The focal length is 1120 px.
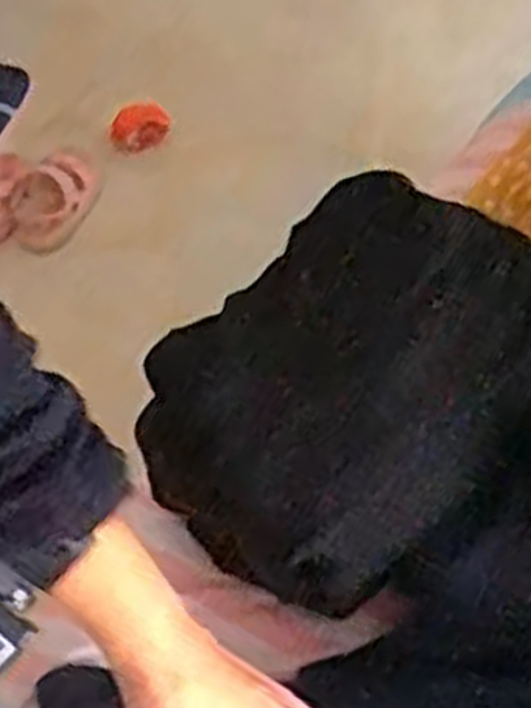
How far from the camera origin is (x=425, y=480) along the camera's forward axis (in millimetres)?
636

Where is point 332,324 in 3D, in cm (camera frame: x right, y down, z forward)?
(4.1, -1.7, 68.3)

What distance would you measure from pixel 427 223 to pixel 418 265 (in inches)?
1.16

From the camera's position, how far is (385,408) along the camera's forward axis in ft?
2.16

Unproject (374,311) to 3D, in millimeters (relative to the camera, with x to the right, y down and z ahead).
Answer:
(66, -25, 678)

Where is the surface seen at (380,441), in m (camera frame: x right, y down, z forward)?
(0.067, 0.051, 0.652)

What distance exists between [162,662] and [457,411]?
272 mm

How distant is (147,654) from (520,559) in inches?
9.40

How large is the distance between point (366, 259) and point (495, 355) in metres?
0.10

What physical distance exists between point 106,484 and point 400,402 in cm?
27.3

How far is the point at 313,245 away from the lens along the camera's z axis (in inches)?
27.49

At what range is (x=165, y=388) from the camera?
68.0 cm

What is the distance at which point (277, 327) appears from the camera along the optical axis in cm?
68.7

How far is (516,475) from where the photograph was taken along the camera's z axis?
624 millimetres

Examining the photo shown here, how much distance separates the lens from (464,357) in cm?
66.1

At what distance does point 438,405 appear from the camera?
2.143 ft

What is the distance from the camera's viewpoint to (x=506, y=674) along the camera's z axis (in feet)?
1.82
